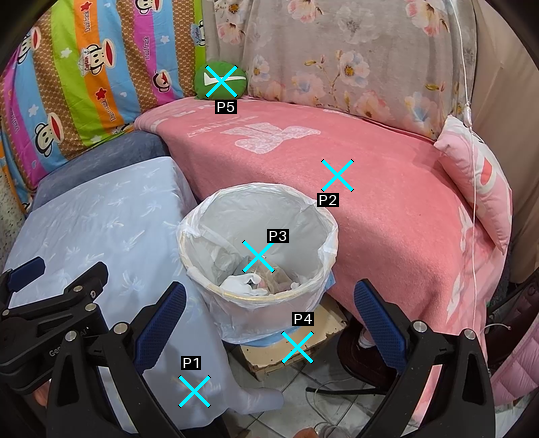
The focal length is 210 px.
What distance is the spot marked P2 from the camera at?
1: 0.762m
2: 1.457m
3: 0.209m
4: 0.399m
4
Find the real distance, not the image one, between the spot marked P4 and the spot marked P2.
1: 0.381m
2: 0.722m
1
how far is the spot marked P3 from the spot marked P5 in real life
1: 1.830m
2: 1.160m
2
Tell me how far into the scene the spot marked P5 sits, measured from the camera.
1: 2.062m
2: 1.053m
2
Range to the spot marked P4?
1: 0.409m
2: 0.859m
1
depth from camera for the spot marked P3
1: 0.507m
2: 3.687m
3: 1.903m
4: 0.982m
1
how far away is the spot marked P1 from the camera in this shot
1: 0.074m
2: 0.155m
2
